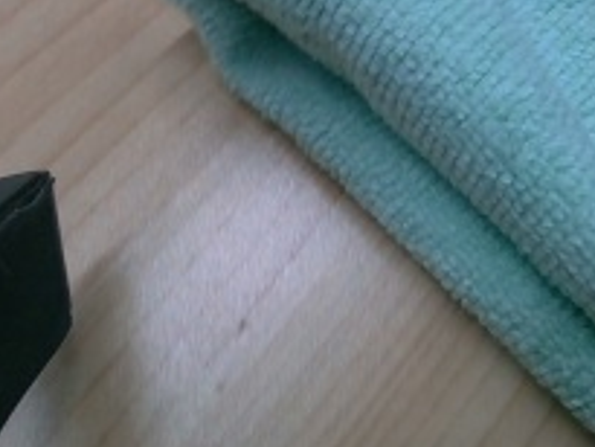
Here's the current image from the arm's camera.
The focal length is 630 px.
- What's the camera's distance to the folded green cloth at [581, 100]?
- 0.090 meters
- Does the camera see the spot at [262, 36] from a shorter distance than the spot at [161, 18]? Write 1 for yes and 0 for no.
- 1
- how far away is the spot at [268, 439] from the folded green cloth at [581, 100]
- 0.069 meters
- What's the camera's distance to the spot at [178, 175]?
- 0.111 meters
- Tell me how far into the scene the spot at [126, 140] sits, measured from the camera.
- 0.114 meters
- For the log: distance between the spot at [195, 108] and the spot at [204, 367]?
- 0.047 meters
